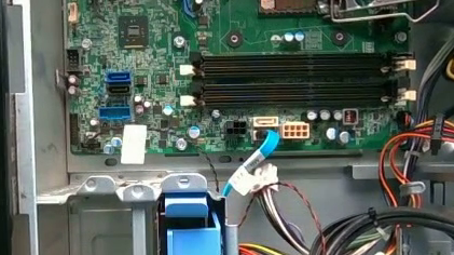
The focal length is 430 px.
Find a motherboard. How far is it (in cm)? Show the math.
Position in the image: (214, 36)
Edge pixels: (67, 32), (409, 32)
Size in the image = 409 - 67 = 342 px
Real size: about 24.2 cm
Distance = focal length * real size / size in the image = 430 * 24.2 / 342 = 30.4 cm
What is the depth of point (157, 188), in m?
0.17
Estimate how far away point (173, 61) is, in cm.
30.2
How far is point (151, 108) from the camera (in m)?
0.30
